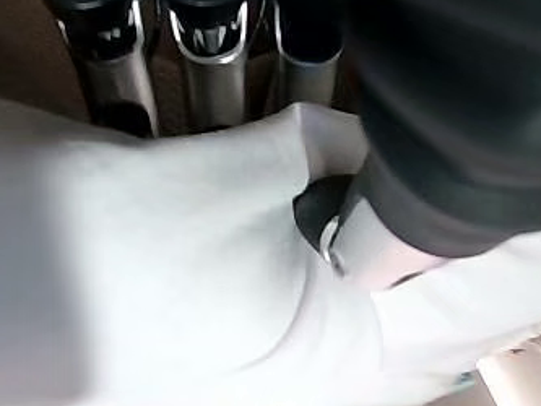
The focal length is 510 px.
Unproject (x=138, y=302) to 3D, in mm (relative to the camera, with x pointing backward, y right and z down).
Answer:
(-131, -35, 27)

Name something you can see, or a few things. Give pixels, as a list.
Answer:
- white cloth (18, 272)

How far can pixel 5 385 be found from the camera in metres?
0.131

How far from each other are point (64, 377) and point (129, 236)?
46 millimetres

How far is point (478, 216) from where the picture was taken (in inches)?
3.66

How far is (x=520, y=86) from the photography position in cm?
6.8

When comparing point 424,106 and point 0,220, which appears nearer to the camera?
point 424,106

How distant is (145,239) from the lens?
0.127m

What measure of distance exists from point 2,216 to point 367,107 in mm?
87

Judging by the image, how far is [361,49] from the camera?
7.9cm

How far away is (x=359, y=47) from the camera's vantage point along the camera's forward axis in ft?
0.258

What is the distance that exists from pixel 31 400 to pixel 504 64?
140 mm

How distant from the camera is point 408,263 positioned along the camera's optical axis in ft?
0.379

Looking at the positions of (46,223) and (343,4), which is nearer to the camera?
(343,4)

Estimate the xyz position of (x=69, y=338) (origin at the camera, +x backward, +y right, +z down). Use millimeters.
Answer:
(-129, -54, 36)

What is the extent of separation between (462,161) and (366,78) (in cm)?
1.9

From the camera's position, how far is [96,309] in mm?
128
